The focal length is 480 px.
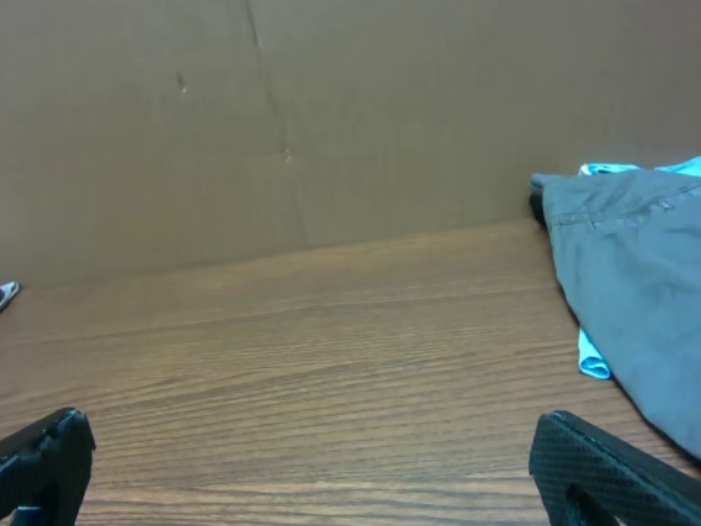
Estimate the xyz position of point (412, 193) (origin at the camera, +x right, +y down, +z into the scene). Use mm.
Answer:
(77, -88, 606)

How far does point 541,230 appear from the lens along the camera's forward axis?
0.58 metres

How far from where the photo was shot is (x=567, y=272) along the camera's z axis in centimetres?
45.0

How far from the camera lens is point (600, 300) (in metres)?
0.40

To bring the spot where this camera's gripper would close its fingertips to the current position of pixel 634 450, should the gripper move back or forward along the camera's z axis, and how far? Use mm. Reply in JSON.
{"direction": "back", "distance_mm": 18}

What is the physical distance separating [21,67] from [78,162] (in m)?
0.12

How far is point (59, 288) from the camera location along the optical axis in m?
0.67

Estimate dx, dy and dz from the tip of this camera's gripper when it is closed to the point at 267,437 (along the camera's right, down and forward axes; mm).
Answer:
(-53, 95, 253)

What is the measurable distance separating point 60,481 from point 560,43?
0.60 metres

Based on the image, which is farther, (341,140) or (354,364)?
(341,140)

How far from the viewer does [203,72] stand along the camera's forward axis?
1.755 ft

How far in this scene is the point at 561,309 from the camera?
435 millimetres

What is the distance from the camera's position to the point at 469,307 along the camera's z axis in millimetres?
461

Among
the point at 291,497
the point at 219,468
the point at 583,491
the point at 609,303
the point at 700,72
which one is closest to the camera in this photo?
the point at 583,491

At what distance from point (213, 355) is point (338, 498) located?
213mm

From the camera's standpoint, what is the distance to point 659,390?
1.027 ft

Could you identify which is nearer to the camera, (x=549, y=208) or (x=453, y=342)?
(x=453, y=342)

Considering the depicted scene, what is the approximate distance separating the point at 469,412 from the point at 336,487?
0.355 ft

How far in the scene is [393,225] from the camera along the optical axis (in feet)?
2.06

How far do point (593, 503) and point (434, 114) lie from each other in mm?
527

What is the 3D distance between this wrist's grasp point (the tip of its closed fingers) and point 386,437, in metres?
0.26

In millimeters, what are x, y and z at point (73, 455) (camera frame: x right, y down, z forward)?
(-52, 36, 85)

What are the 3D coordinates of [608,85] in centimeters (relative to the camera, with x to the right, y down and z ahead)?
(28.7, -19.9, 55.1)

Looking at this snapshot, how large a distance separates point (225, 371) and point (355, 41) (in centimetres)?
37.7

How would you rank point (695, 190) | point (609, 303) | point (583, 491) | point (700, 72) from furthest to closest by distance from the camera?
point (700, 72) → point (695, 190) → point (609, 303) → point (583, 491)

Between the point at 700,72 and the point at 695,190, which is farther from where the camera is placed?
the point at 700,72

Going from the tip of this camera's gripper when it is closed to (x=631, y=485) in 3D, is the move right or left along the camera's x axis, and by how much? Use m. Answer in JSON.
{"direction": "right", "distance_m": 0.048}
